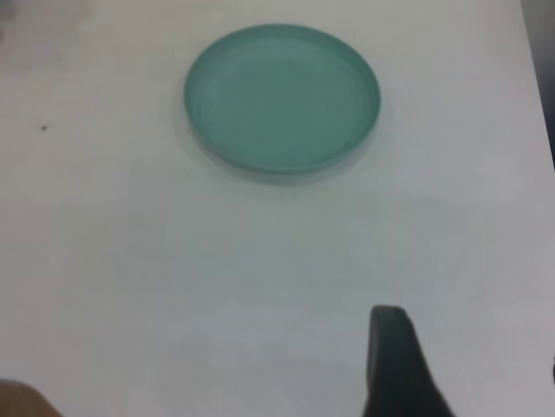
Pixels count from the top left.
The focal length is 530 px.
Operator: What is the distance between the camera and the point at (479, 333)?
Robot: 17.5 inches.
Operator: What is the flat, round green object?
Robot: It is a plate.
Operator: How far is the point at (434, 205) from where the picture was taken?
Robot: 19.9 inches.
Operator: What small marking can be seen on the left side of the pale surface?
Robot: A small dark speck
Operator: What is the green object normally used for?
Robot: It is normally used to hold or serve food.
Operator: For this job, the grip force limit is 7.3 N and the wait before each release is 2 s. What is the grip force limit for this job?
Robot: 7.3 N
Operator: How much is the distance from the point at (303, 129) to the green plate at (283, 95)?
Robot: 2.0 inches.
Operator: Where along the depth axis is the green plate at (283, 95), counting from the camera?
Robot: 22.2 inches.
